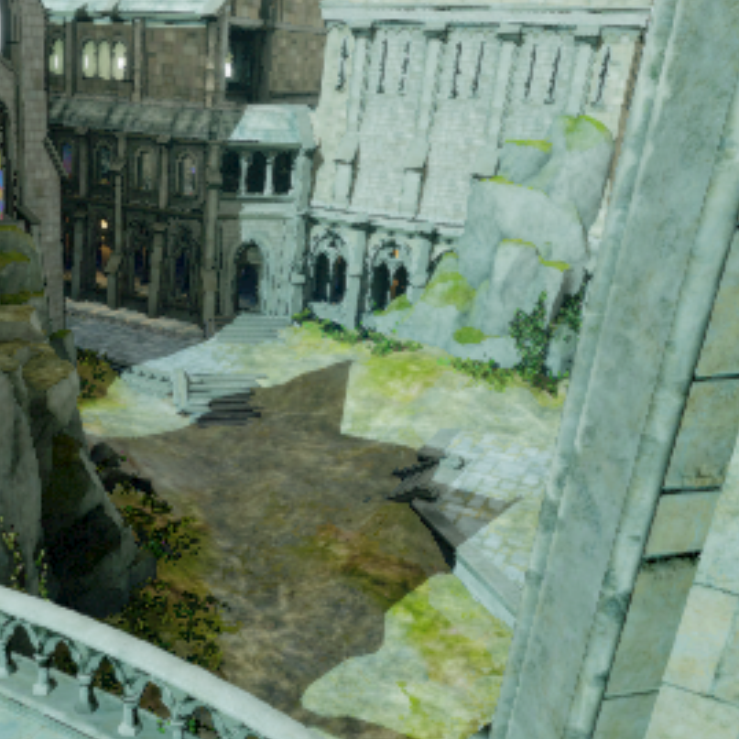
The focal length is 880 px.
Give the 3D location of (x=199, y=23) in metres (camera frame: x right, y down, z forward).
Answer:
(-8.32, -16.42, 41.99)

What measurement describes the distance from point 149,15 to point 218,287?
13.5 meters

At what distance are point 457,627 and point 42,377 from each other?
42.4ft

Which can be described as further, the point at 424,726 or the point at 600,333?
the point at 424,726

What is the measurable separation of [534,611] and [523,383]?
36230mm

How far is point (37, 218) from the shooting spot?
37651 millimetres

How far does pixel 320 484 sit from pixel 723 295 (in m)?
29.0

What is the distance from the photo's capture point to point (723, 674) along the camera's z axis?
11.8ft

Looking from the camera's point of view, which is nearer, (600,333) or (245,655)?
(600,333)

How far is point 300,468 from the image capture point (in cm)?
3265

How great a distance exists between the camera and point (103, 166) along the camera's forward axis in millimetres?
48098

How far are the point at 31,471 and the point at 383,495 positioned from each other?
15.1 meters

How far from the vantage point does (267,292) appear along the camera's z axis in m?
45.7

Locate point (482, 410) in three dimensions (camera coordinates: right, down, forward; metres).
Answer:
(4.23, 1.75, 37.37)

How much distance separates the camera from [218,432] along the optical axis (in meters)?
35.2

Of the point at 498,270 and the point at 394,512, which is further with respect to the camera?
the point at 498,270

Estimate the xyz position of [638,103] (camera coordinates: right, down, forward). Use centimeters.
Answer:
(85, -88, 324)

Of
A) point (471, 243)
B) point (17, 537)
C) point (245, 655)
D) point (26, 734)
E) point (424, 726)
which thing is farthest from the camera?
point (471, 243)

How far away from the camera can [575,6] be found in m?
39.0

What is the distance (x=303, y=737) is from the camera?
9097 mm

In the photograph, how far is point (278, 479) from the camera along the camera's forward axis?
31707 millimetres

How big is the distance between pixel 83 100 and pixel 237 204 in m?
10.3

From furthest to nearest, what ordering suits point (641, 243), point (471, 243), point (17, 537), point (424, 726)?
point (471, 243) → point (424, 726) → point (17, 537) → point (641, 243)
